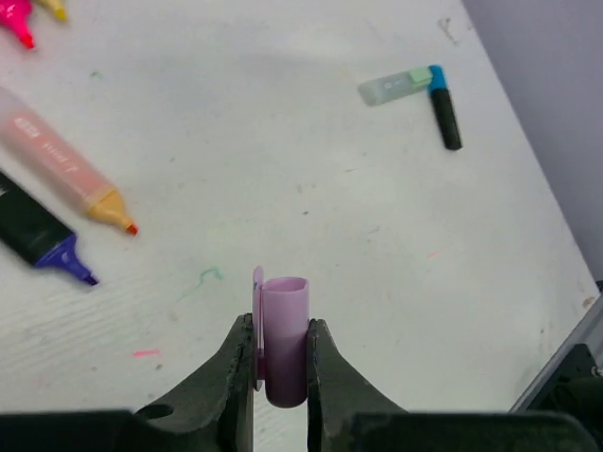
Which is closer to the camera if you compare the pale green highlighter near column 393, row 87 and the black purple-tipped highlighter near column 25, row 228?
the black purple-tipped highlighter
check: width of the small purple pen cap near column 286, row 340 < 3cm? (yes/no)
yes
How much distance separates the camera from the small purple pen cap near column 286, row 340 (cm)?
approx. 12.2cm
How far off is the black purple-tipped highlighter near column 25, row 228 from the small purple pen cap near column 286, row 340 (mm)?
approx. 160mm
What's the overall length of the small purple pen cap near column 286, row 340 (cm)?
approx. 4.0cm
